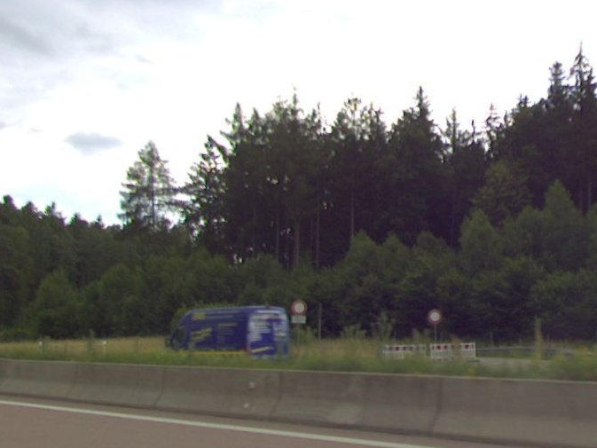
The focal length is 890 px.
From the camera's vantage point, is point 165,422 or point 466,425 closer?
point 466,425

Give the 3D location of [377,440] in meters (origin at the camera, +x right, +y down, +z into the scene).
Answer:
(1.05, 2.83, 11.72)

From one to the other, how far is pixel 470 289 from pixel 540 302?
9.89 metres

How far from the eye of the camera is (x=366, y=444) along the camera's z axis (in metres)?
11.3

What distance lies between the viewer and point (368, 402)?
1288 centimetres

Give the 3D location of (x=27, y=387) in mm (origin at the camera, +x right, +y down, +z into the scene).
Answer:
(-6104, 3708, 21406)

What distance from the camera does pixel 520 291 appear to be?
213 feet

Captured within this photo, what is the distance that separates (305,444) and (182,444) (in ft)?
5.50

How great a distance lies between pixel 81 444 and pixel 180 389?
4.34 meters

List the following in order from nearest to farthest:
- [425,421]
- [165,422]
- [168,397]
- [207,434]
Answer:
[425,421] < [207,434] < [165,422] < [168,397]

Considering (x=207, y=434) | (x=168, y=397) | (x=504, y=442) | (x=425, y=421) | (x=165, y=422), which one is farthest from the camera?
(x=168, y=397)

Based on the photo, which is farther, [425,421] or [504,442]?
[425,421]

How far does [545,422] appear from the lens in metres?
10.4

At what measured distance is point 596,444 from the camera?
382 inches

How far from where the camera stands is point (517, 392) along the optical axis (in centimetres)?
1085

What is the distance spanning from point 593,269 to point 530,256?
8293mm

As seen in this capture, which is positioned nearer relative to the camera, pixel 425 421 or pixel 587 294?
pixel 425 421

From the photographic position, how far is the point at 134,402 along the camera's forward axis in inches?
697

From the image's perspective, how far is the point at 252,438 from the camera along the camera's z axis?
12344 millimetres

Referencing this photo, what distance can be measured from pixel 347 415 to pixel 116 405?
6.59 meters

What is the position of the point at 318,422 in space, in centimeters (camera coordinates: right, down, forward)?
(31, 294, 1340)

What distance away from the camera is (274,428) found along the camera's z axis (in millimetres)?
13765

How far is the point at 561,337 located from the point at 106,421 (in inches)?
1985
